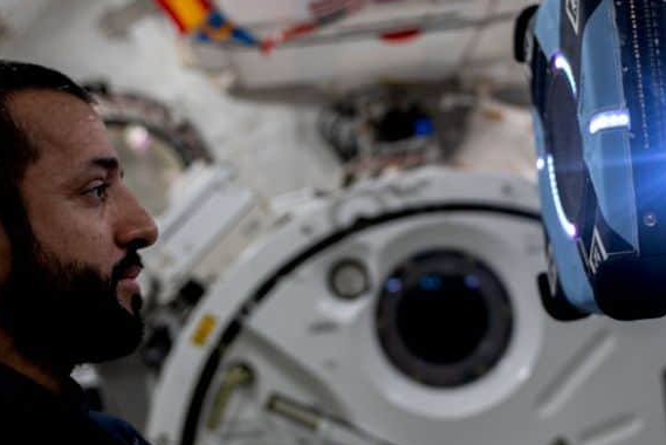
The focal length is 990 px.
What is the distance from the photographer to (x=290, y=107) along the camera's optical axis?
4.67 meters

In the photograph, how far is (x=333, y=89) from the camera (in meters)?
4.46

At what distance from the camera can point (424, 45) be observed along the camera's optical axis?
13.2 feet

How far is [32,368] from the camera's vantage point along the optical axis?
5.44ft

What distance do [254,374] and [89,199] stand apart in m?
1.50

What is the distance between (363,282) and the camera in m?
3.12

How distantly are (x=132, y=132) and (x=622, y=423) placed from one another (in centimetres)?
256

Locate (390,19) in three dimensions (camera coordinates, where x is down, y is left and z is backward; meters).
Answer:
(-0.75, -0.21, -3.66)

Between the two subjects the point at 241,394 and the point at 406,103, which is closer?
the point at 241,394

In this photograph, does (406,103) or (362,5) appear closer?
(362,5)

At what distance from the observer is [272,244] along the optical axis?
121 inches

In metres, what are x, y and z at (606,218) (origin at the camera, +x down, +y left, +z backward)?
(-0.01, -0.44, -1.56)

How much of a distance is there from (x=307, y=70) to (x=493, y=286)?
1.44 meters

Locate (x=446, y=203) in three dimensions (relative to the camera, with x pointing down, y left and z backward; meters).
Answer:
(-0.06, -0.36, -3.10)

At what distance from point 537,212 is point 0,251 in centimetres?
188

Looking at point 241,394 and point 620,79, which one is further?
point 241,394

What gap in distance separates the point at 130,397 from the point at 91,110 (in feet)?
7.34

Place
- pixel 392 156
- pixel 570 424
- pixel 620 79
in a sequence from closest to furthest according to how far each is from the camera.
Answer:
pixel 620 79 < pixel 570 424 < pixel 392 156

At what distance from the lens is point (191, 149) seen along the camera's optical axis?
176 inches

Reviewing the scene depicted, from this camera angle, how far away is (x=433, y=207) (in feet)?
10.2

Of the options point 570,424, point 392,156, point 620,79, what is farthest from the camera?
point 392,156

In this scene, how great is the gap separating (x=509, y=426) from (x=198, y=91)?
2355mm

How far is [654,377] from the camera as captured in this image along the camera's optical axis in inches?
119
